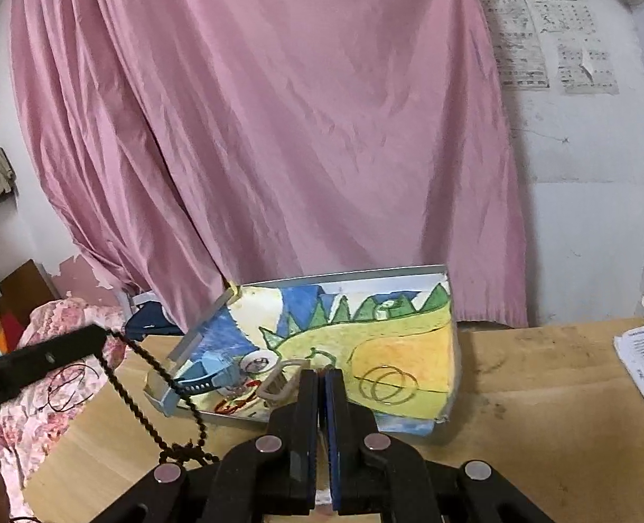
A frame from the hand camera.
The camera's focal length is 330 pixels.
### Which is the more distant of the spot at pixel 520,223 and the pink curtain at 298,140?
the pink curtain at 298,140

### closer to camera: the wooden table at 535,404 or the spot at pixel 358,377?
the wooden table at 535,404

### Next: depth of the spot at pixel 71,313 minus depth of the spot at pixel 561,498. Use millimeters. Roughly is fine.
1383 mm

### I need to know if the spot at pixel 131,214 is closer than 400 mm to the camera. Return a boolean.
false

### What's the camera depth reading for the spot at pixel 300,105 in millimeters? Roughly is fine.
766 mm

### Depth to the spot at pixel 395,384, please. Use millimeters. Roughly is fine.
293 mm

